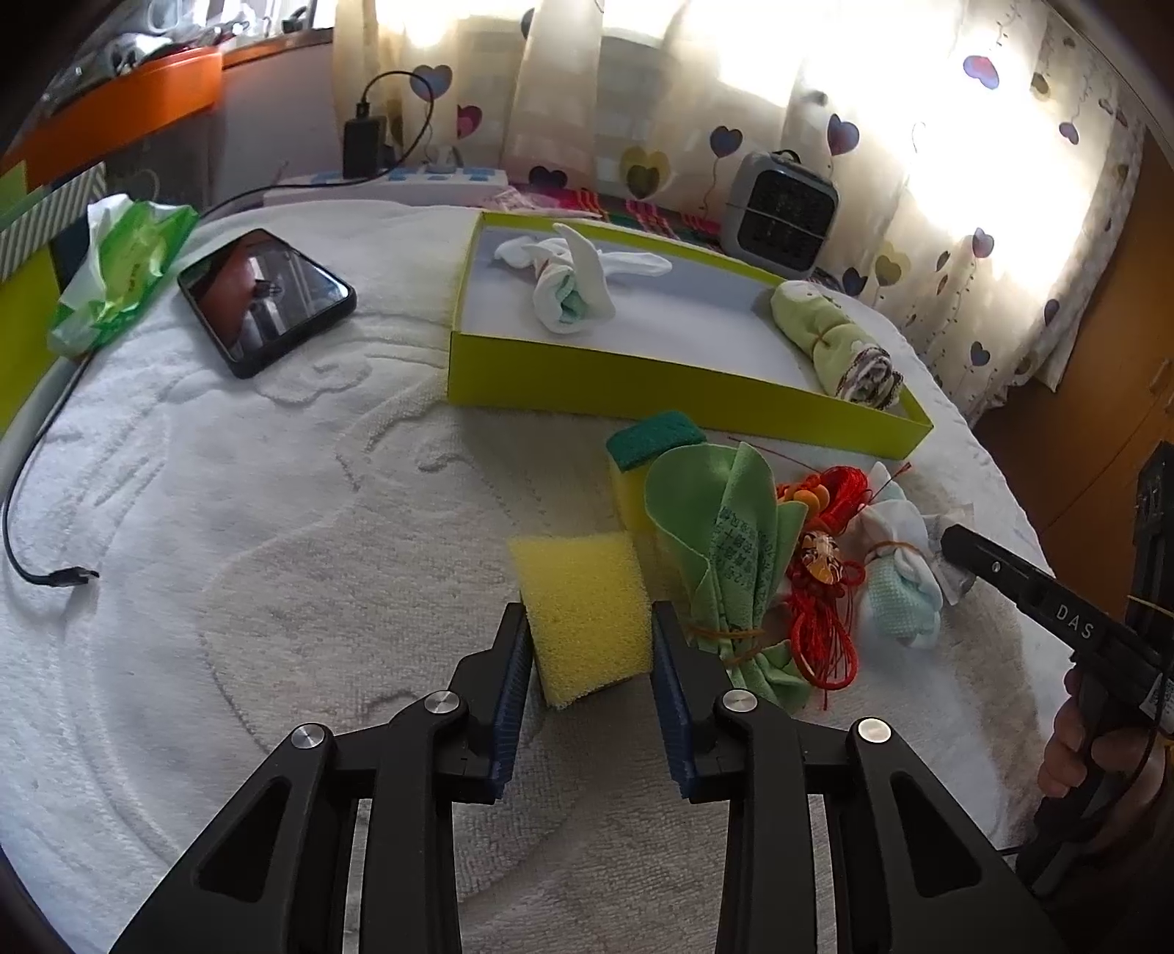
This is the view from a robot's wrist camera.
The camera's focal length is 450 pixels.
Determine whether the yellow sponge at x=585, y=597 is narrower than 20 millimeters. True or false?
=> false
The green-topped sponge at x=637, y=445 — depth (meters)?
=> The distance from the camera to the green-topped sponge at x=637, y=445 is 0.136 meters.
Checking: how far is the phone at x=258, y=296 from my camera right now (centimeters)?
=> The distance from the camera to the phone at x=258, y=296 is 18.3 centimeters.
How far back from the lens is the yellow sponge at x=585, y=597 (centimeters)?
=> Relative to the camera, the yellow sponge at x=585, y=597 sits at a depth of 10.9 centimeters.
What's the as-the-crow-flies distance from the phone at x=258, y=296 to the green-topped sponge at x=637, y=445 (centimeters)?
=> The distance of the phone at x=258, y=296 from the green-topped sponge at x=637, y=445 is about 22.3 centimeters.
